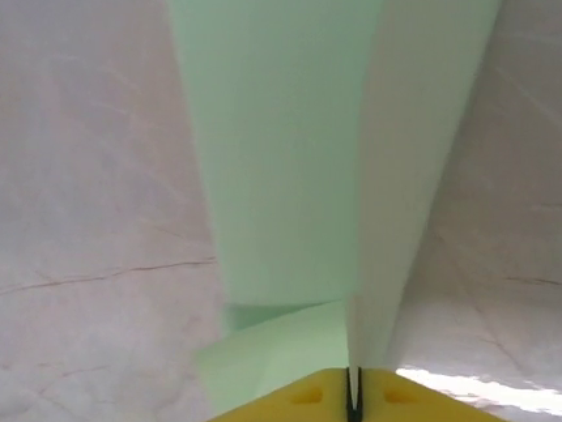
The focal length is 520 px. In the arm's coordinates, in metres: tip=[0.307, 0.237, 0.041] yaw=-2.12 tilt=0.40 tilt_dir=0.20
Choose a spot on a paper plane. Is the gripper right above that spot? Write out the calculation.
Paper plane: pixel (302, 84)
Spot straight below the gripper: (389, 331)
Error right in the picture ≈ -0.019 m
Error up in the picture ≈ 0.058 m
Picture right, in the arm's axes = (cos(yaw), sin(yaw)) = (cos(-2.12), sin(-2.12)) = (-0.522, -0.853)
Picture up, in the arm's axes = (-sin(yaw), cos(yaw)) = (0.853, -0.522)
Move = error right · picture right + error up · picture up = -0.019 · (-0.522, -0.853) + 0.058 · (0.853, -0.522) = (0.059, -0.014) m
New position = tip + move = (0.307, 0.237) + (0.059, -0.014) = (0.366, 0.223) m
Distance to move = √(0.059² + (-0.014)²) = 0.061 m
Lined up (within 0.02 m)? 0.061 ≥ 0.02, so no
